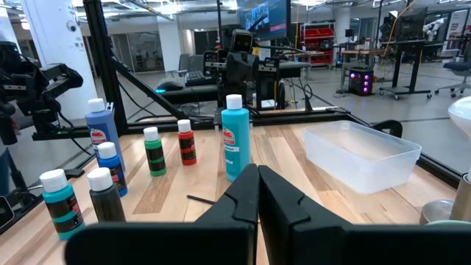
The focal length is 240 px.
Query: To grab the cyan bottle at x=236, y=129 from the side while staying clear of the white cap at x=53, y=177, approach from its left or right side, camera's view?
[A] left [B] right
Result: [B]
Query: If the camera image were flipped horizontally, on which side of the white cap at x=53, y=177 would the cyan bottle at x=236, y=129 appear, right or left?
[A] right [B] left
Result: [B]
